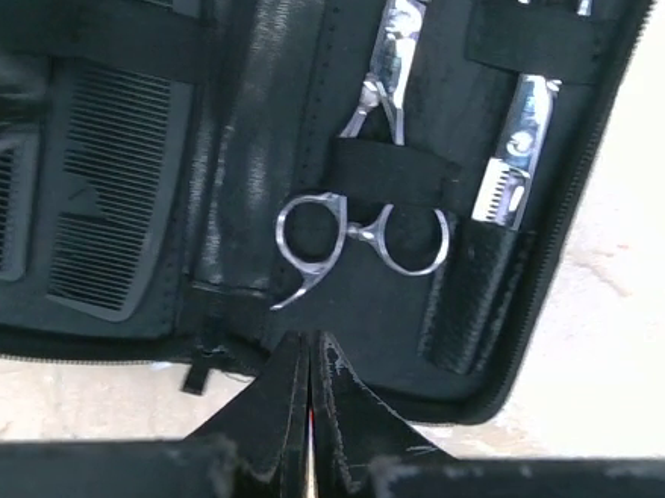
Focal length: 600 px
Need depth of the open case at <259, 82> from the camera.
Answer: 18.3 cm
Check: the surface at <135, 6> nearer than 30 cm to camera? Yes or no?
Answer: Yes
Does the gap between the lens and the surface at <137, 12> exceed 34 cm? Yes or no?
Answer: No
Is the separation between the surface at <28, 406> and the camera under 10 cm? Yes or no?
Answer: No
Of the surface at <323, 392> and the surface at <624, 391>, which has the smaller depth?
Answer: The surface at <323, 392>
Which is farther out, the surface at <359, 127> or the surface at <188, 351>?
Answer: The surface at <188, 351>
Quick check: how far is the open case at <259, 82> from the surface at <323, 392>?
Answer: 11.4 cm
From the surface at <359, 127>, how far is the surface at <188, 351>?
Answer: 10.0 cm
